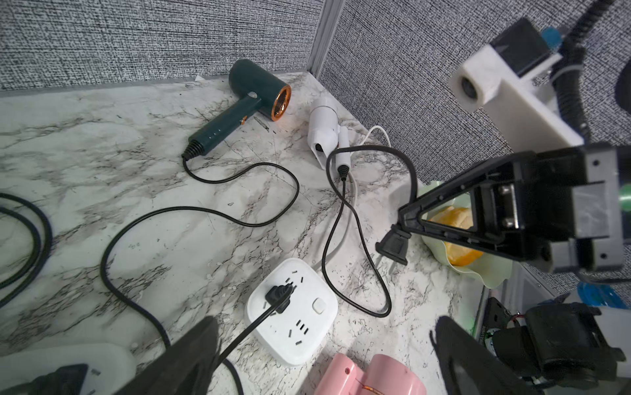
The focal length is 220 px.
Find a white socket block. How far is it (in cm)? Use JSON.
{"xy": [273, 337], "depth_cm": 23.9}
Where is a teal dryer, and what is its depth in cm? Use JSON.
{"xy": [252, 89], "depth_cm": 42.5}
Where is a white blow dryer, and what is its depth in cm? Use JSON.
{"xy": [324, 137], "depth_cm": 41.9}
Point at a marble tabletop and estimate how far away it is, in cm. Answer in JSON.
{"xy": [102, 119], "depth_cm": 32.4}
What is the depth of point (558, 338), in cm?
28.2
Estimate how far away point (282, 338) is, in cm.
24.2
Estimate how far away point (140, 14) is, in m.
0.365
